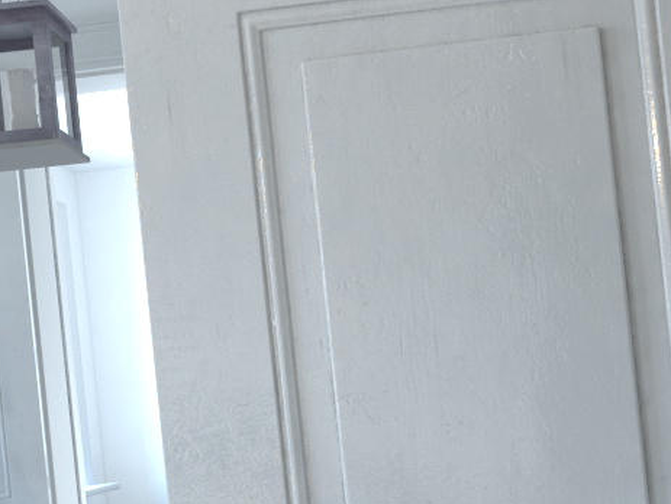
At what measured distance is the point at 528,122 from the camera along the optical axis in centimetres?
130

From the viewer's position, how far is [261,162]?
133 centimetres

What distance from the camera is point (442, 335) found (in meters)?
1.29

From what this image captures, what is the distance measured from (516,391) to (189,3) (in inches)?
20.4

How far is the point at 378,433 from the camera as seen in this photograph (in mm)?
1285

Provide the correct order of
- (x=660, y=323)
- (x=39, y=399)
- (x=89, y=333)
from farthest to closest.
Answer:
(x=89, y=333), (x=39, y=399), (x=660, y=323)

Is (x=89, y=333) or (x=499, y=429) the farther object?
(x=89, y=333)

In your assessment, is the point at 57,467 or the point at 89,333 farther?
the point at 89,333

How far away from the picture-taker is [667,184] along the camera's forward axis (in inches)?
50.1

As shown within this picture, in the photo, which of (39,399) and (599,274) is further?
(39,399)

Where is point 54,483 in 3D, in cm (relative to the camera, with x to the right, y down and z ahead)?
(-98, 81, 452)

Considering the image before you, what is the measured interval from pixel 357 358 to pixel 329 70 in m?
0.29

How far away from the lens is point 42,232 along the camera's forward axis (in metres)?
4.75

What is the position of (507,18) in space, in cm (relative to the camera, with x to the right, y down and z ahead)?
(18, -24, 132)

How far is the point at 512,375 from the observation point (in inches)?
50.1

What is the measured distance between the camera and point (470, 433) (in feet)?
4.17

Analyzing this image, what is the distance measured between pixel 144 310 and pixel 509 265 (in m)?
7.52

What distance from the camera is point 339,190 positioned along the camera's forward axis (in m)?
1.32

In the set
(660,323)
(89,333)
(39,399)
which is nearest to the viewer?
(660,323)

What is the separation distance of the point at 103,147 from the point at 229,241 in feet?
22.8

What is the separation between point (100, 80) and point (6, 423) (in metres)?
1.25

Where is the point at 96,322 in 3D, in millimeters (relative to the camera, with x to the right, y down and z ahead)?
(-1582, 475, 8696)

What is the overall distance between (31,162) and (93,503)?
18.4 feet
